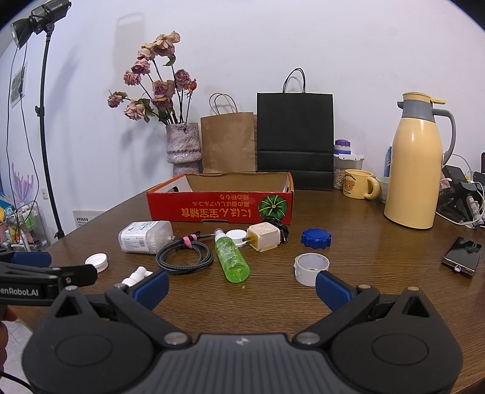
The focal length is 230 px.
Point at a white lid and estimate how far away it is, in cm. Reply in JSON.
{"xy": [98, 260], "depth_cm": 31.2}
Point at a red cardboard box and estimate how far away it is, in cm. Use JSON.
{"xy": [233, 197], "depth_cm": 45.4}
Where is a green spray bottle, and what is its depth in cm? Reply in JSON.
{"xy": [236, 270], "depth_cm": 28.4}
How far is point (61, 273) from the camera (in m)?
0.127
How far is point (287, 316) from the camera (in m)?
0.230
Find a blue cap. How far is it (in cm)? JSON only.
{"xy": [317, 238], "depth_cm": 36.6}
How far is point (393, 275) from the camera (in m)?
0.275
